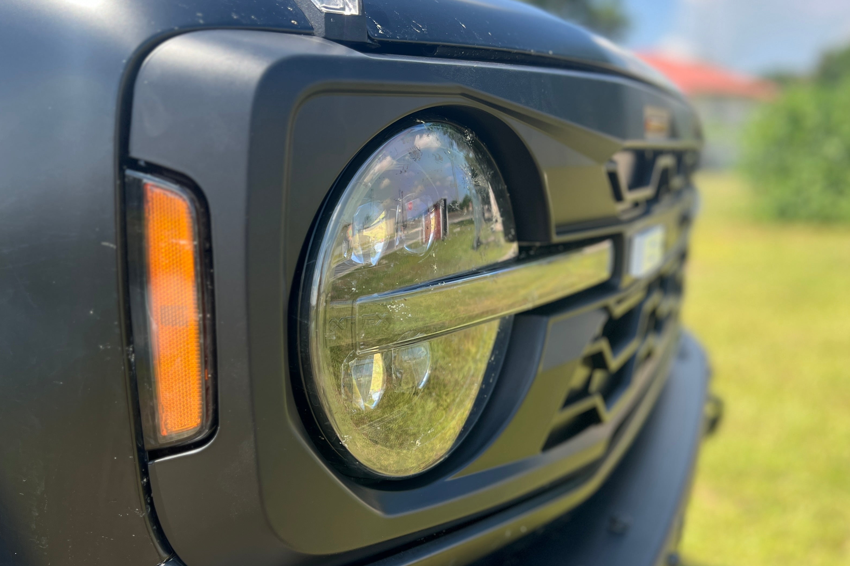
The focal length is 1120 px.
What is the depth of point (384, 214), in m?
0.72
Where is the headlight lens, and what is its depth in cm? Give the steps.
Location: (389, 252)
Endpoints: (376, 473), (434, 121)
Size in the image = sqrt((434 - 376)^2 + (473 - 121)^2) = 357 px
Actual size ≈ 23.8 cm
Depth = focal length * actual size / size in the image = 1120 * 23.8 / 357 = 74.7 cm
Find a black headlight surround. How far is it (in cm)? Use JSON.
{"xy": [259, 265], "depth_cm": 65.5}
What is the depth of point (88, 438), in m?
0.68
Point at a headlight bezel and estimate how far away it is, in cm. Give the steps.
Location: (306, 310)
Endpoints: (362, 483), (414, 115)
Size in the image = sqrt((414 - 362)^2 + (483 - 115)^2) = 372 px
Actual size ≈ 23.8 cm
Depth = focal length * actual size / size in the image = 1120 * 23.8 / 372 = 71.7 cm
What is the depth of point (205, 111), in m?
0.65
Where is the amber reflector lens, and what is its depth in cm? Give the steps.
Location: (174, 311)
Endpoints: (167, 188), (182, 438)
Size in the image = sqrt((182 - 167)^2 + (438 - 188)^2) = 250 px
Actual size ≈ 14.8 cm
Depth = focal length * actual size / size in the image = 1120 * 14.8 / 250 = 66.3 cm
